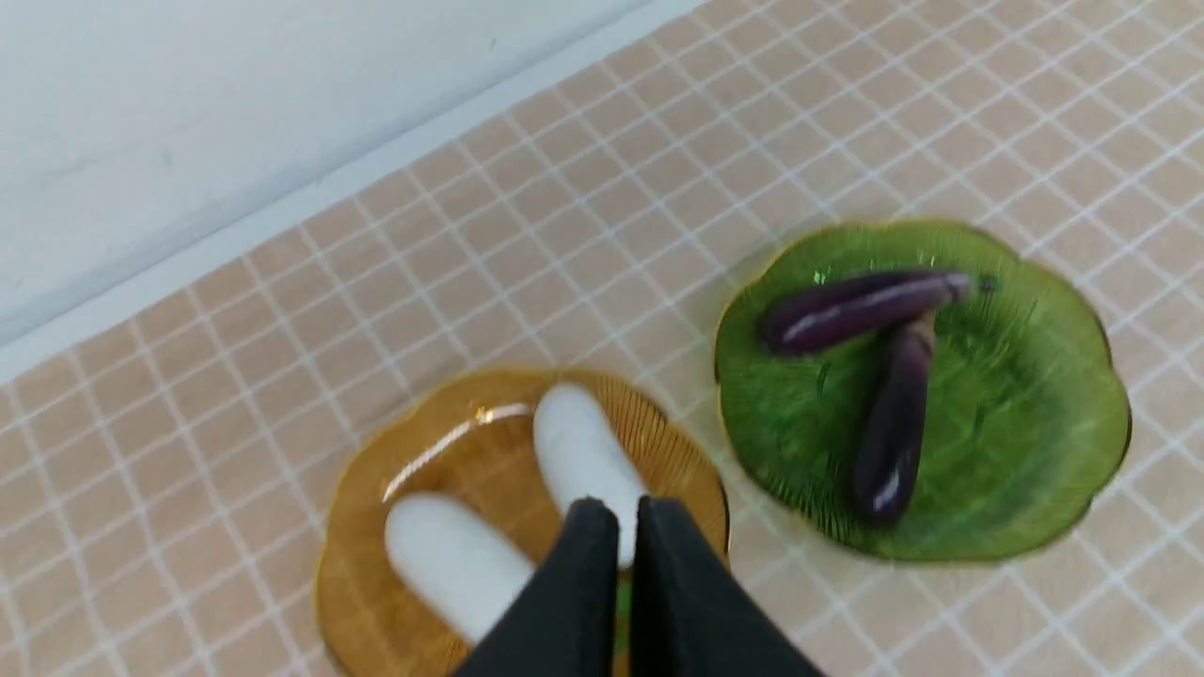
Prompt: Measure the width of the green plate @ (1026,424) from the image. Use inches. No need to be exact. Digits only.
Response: 9

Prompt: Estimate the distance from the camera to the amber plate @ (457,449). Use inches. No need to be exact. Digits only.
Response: 22

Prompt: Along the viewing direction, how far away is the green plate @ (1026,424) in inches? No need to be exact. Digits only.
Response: 22

